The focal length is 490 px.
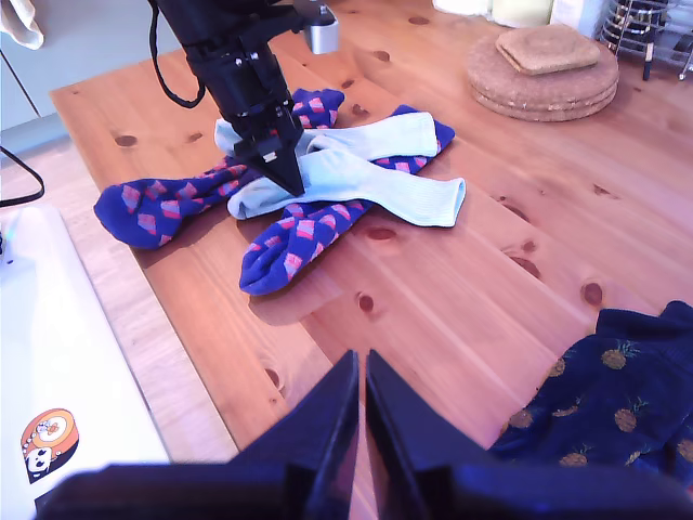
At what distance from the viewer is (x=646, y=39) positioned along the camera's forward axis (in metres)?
0.627

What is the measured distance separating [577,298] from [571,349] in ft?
0.254

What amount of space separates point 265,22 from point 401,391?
0.338 meters

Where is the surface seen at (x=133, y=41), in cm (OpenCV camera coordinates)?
(-90.8, -91.1, 203.1)

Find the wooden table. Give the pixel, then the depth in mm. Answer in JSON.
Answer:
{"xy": [487, 271], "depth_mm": 427}

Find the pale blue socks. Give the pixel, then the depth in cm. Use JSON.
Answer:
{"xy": [374, 179], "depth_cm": 47.7}

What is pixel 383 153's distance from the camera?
1.714 ft

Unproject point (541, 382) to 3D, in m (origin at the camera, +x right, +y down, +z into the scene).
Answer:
(0.135, 0.086, 0.353)

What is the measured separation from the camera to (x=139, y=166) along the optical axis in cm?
56.5

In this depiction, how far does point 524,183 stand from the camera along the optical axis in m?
0.504

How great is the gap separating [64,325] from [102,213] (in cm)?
10.6

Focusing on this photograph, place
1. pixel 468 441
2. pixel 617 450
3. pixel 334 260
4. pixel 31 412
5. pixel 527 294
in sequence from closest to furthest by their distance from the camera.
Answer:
1. pixel 468 441
2. pixel 617 450
3. pixel 31 412
4. pixel 527 294
5. pixel 334 260

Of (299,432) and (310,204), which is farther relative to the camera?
(310,204)

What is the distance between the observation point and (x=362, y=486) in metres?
0.312

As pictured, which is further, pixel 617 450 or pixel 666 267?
pixel 666 267

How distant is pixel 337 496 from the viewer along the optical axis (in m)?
0.091

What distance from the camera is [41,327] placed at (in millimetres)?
392

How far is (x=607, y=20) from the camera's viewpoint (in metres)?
0.660

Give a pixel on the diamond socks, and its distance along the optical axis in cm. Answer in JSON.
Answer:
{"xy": [292, 237], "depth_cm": 41.2}

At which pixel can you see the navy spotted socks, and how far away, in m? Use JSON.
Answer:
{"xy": [613, 406], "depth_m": 0.318}

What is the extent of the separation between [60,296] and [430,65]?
0.541 meters
